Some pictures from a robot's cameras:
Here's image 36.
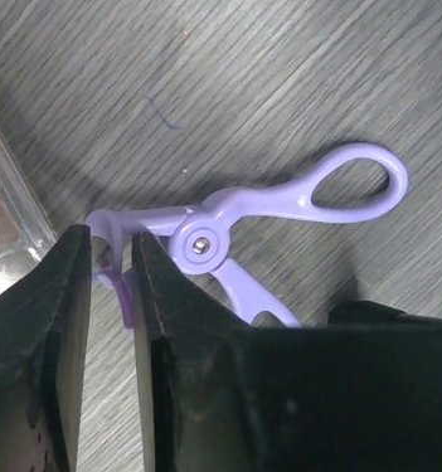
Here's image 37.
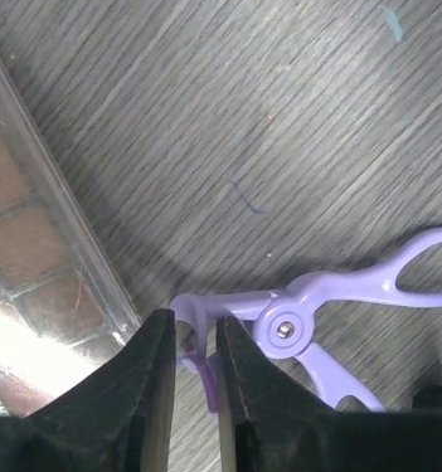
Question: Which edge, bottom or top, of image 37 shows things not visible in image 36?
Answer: Top

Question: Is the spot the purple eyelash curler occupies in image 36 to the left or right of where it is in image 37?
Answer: Left

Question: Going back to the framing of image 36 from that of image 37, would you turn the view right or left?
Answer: Right

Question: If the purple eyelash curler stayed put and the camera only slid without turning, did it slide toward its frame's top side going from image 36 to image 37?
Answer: Yes

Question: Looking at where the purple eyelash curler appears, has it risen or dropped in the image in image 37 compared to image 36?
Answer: Dropped

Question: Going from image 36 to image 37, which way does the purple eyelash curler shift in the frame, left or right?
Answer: Right

